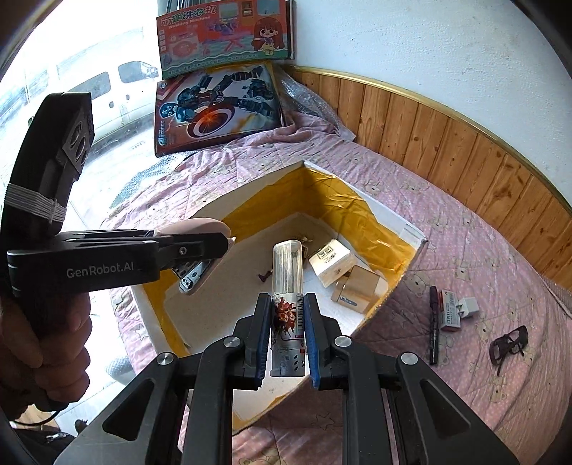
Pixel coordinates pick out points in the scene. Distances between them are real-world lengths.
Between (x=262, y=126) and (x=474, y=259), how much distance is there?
687 mm

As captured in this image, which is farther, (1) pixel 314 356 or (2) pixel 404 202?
(2) pixel 404 202

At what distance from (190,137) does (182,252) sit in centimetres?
62.4

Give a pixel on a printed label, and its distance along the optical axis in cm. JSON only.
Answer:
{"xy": [287, 316], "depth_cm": 11.0}

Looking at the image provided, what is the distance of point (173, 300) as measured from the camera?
297mm

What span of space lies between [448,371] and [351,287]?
0.215 metres

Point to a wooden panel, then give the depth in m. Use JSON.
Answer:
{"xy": [447, 143], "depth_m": 0.425}

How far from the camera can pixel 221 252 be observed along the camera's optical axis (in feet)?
0.495

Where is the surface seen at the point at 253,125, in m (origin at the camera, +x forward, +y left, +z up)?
(0.618, 0.103, 0.367)

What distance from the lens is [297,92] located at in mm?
629

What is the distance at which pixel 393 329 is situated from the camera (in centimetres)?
27.4

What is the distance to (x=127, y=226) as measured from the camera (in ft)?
1.341

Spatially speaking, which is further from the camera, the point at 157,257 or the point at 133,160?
the point at 133,160

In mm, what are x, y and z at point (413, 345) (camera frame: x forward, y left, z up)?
(254, -184, -148)

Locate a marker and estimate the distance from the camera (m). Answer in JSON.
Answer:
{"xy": [433, 322], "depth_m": 0.264}

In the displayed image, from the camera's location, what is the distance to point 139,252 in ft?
0.257

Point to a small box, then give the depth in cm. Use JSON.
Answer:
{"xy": [449, 309], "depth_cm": 26.9}

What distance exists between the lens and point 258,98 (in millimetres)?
610

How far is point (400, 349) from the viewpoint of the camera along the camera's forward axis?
0.253m

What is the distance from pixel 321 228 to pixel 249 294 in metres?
0.174

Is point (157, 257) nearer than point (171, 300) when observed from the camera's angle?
Yes

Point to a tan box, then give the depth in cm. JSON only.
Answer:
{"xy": [359, 290], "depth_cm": 26.9}
